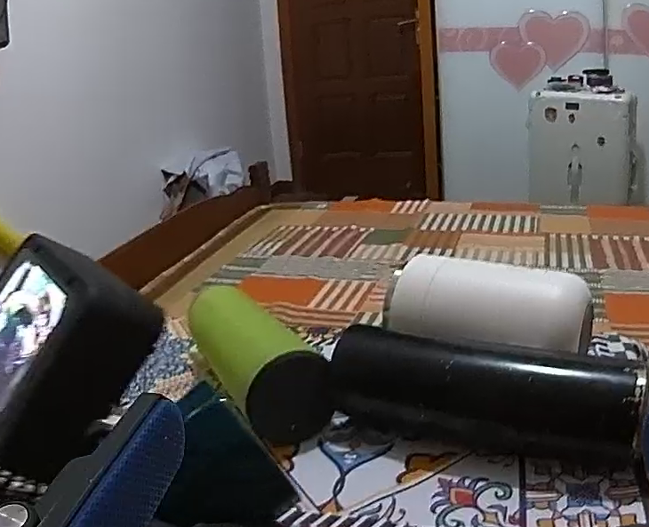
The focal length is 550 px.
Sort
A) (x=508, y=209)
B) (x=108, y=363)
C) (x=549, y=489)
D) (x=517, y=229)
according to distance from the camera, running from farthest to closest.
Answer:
(x=508, y=209), (x=517, y=229), (x=549, y=489), (x=108, y=363)

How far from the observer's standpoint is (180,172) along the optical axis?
229.4cm

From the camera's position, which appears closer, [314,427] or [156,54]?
[314,427]

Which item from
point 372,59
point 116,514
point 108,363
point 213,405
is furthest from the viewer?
point 372,59

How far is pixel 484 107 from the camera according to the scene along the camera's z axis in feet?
7.02

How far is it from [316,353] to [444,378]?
0.08 meters

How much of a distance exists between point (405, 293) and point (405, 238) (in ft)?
2.89

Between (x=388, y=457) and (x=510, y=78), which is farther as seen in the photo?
(x=510, y=78)

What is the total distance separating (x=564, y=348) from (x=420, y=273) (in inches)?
4.57

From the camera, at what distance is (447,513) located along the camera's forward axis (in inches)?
10.66

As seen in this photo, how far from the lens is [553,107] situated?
1.70m

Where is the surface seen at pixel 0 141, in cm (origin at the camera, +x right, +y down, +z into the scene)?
(-96.0, -33.9, 137.7)

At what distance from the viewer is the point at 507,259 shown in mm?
1069

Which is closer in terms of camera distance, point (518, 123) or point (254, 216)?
point (254, 216)

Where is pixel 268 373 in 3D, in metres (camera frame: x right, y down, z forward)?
(-0.035, 0.066, 0.325)

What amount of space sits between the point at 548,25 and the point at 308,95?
1.47 meters

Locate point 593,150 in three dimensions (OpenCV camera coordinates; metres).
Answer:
(0.902, -0.385, 1.676)

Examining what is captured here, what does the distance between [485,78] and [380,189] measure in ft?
3.50

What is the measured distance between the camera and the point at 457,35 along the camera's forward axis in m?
2.07

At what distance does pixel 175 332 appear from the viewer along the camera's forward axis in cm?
52.8

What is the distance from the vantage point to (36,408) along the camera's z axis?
13.5 centimetres

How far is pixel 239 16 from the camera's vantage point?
2678mm

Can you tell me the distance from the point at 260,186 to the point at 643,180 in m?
1.55
